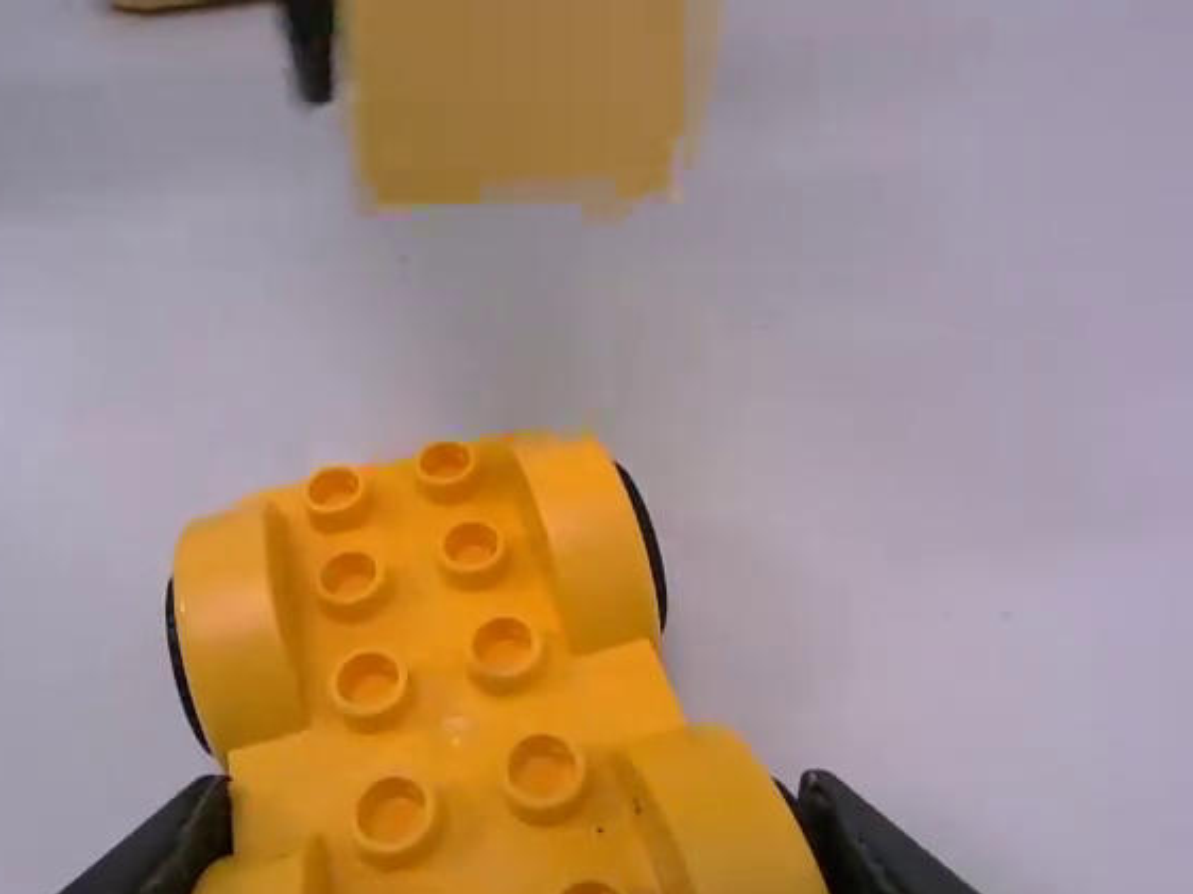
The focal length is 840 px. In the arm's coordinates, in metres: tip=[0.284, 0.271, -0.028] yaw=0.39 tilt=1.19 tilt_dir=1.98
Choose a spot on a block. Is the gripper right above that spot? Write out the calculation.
Block: at (525, 96)
Spot straight below the gripper: (522, 824)
Error right in the picture ≈ 0.004 m
Error up in the picture ≈ 0.043 m
Picture right, in the arm's axes = (cos(yaw), sin(yaw)) = (cos(0.39), sin(0.39)) = (0.925, 0.380)
Picture up, in the arm's axes = (-sin(yaw), cos(yaw)) = (-0.380, 0.925)
Move = error right × picture right + error up × picture up = 0.004 × (0.925, 0.380) + 0.043 × (-0.380, 0.925) = (-0.013, 0.041) m
Goal = tip + move = (0.284, 0.271) + (-0.013, 0.041) = (0.271, 0.312) m
Distance to move = √((-0.013)² + 0.041²) = 0.043 m
Lined up (within 0.02 m)? 0.043 ≥ 0.02, so no
